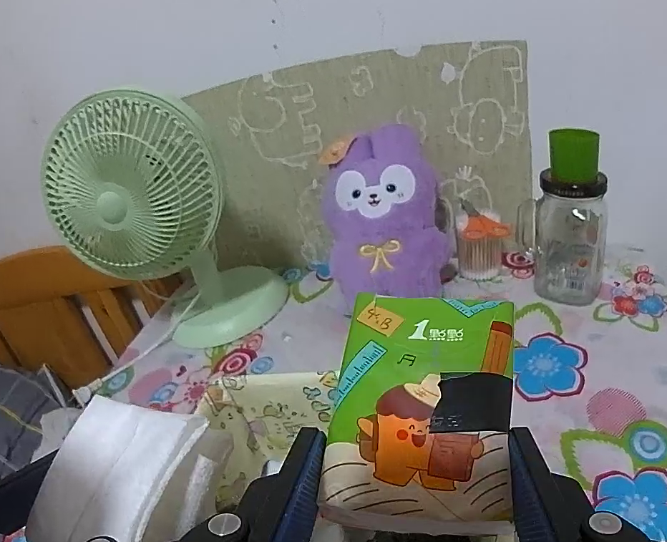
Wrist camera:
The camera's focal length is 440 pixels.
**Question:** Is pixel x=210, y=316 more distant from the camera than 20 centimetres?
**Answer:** Yes.

